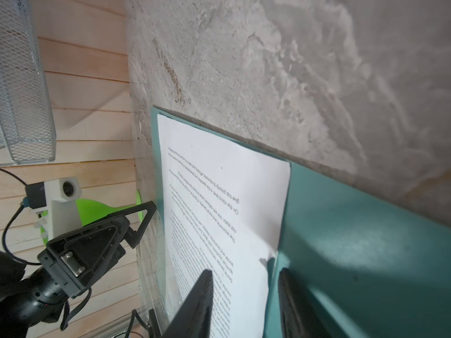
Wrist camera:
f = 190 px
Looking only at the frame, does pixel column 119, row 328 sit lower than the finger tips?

Yes.

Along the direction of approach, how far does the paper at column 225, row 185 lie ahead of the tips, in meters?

Close to 0.052 m.

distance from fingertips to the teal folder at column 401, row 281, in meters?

I estimate 0.063 m.

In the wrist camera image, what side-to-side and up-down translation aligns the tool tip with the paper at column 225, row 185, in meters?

Roughly 0.012 m to the left and 0.019 m up.

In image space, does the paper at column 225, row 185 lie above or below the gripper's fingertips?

The paper at column 225, row 185 appears above the gripper's fingertips in the 2D image.

